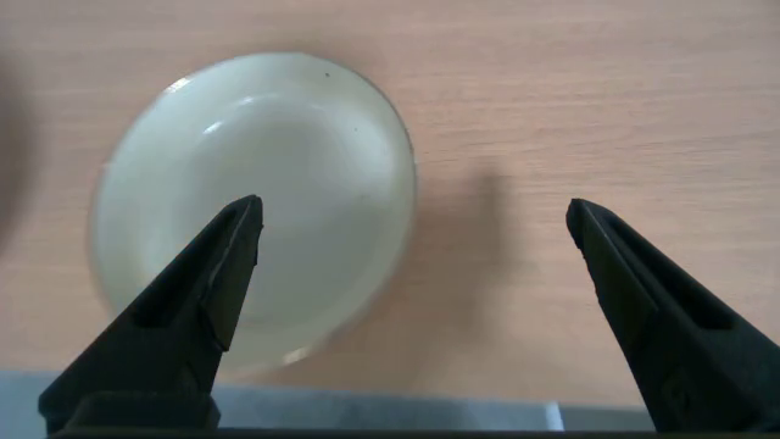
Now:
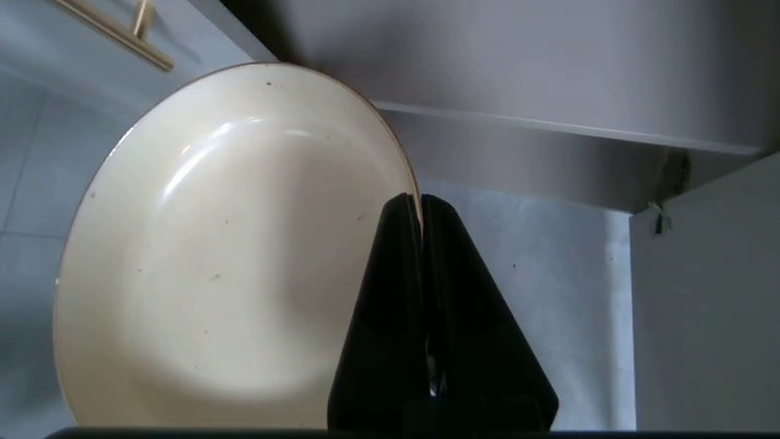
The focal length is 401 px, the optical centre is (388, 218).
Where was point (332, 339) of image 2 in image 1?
out of view
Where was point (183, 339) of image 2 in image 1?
out of view
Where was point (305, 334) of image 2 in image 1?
out of view
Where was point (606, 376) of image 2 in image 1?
out of view
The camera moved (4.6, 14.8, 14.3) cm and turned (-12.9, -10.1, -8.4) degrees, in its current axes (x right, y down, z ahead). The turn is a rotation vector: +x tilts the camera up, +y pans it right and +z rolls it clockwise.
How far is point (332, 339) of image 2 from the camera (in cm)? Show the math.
In image 1: out of view, so can't triangulate
Depth by eye: about 16.5 cm
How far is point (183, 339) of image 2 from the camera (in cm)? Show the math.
In image 1: out of view, so can't triangulate
Depth by eye: about 17.5 cm
